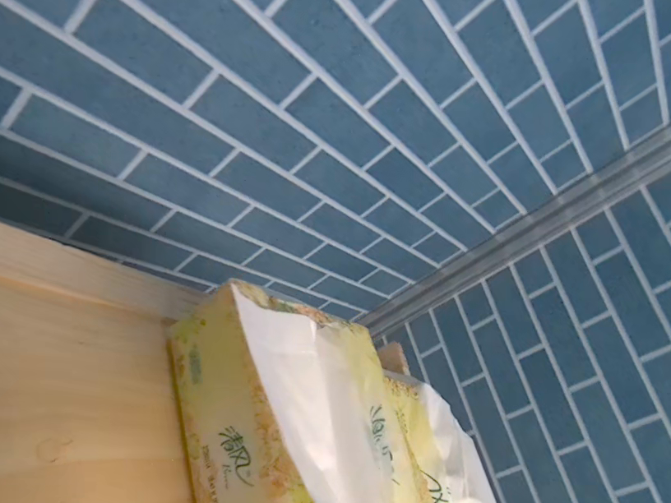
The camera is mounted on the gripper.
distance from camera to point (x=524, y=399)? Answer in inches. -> 28.7 in.
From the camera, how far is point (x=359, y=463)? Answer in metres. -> 0.204 m.
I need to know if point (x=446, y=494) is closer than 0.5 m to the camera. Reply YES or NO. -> YES.
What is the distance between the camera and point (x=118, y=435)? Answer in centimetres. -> 17.6 cm.
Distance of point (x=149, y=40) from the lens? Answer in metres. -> 0.367 m.
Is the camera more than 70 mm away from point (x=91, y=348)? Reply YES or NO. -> YES.
